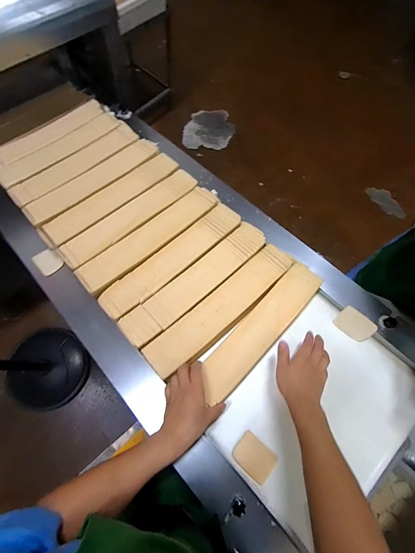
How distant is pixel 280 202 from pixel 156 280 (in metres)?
1.54

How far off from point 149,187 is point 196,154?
144.1 cm

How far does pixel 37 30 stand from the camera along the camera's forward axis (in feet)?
2.26

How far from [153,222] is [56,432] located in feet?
4.19

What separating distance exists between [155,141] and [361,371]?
2.842 feet

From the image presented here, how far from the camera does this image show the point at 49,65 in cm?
92.5

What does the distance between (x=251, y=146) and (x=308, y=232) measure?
882 millimetres

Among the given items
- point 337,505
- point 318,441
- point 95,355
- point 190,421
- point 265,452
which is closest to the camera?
point 337,505

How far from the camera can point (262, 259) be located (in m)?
0.65

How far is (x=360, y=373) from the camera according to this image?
619mm

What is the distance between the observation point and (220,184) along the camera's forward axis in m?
0.81

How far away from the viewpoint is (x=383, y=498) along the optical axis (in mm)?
1221

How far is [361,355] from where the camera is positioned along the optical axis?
24.74 inches

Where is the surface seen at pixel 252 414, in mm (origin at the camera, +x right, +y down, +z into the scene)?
(91, 276, 555)

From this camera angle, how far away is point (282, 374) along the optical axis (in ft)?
1.62

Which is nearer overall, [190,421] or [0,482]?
[190,421]

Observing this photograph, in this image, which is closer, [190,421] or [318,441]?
[318,441]

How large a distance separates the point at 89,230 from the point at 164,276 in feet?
0.75

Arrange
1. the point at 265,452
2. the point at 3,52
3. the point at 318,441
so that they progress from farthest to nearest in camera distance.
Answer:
1. the point at 3,52
2. the point at 265,452
3. the point at 318,441

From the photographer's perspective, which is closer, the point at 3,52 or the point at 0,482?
the point at 3,52

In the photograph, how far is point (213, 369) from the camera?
53.2 centimetres

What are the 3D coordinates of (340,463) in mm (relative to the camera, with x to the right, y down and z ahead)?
(174, 245, 364)

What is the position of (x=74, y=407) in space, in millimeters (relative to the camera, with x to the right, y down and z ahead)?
(-672, 661, 1405)
